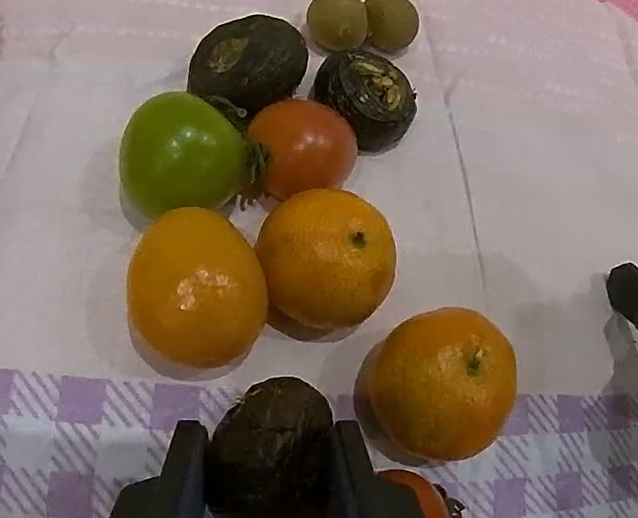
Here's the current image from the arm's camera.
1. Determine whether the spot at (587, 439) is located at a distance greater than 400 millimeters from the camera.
No
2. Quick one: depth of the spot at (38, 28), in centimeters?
18.2 centimeters
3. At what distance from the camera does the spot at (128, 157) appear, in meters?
0.142 meters
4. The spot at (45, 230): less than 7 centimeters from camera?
No
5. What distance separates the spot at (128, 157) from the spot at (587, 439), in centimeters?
17.3 centimeters
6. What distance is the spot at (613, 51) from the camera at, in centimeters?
27.4 centimeters
